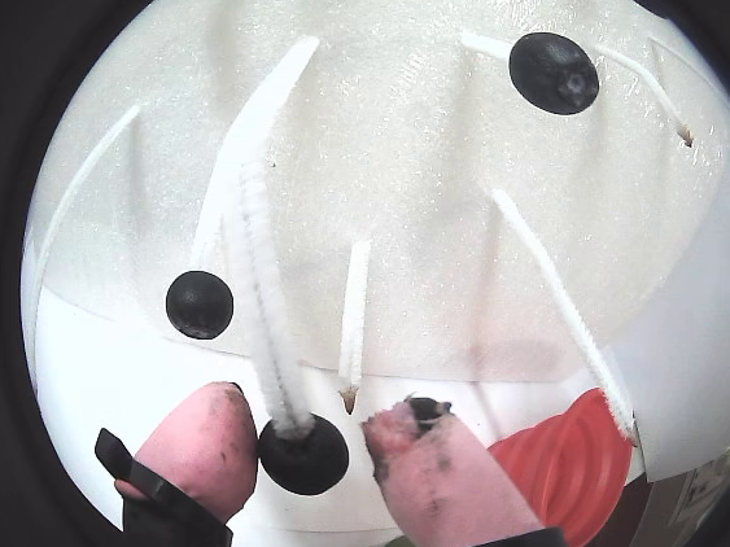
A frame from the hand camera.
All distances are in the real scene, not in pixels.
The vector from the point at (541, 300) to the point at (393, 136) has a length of 76mm.
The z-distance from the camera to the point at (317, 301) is 149mm.
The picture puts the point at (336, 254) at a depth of 153mm.
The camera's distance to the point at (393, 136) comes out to 161mm.
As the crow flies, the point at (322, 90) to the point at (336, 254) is 57mm.
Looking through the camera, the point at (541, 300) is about 161mm away.
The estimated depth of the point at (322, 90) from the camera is 160mm.
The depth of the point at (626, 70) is 175mm.
